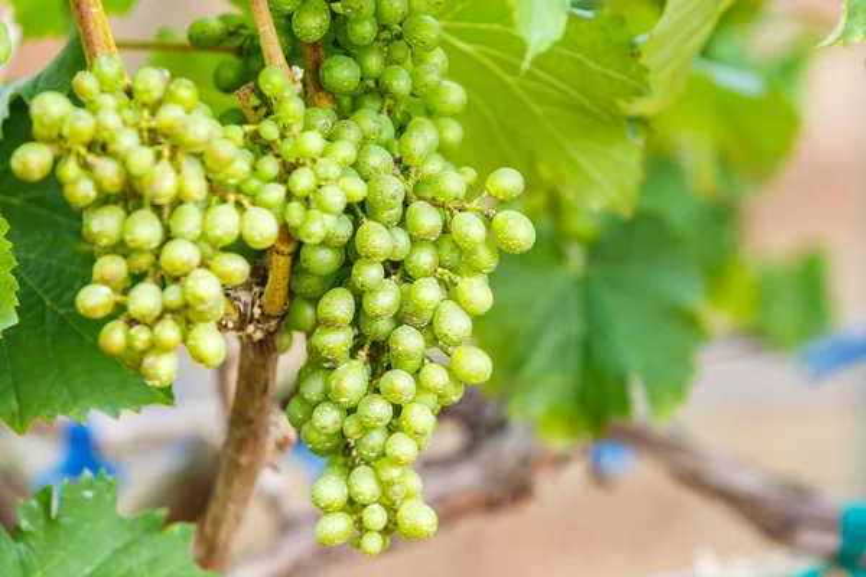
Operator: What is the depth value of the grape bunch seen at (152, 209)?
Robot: 382 millimeters
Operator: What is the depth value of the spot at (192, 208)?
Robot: 380 millimeters
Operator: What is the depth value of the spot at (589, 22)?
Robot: 498 millimeters
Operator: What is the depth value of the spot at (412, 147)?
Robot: 428 millimeters
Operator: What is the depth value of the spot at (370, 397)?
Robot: 411 millimeters
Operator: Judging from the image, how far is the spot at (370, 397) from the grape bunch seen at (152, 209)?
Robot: 86 millimeters
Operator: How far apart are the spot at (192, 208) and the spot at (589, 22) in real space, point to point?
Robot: 187 millimeters
